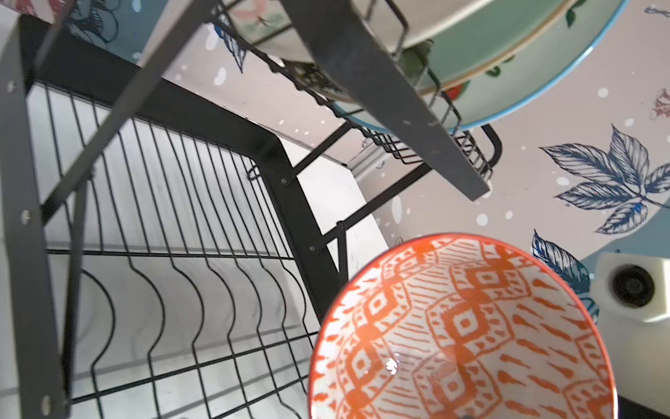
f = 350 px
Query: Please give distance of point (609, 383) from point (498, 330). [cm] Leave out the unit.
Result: 4.5
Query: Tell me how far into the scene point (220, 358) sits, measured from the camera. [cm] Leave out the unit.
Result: 27.6
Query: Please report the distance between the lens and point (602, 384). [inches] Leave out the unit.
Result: 5.3
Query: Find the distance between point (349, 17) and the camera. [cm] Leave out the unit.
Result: 10.1
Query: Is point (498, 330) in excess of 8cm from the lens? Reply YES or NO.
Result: YES
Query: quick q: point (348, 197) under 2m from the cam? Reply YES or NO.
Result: YES
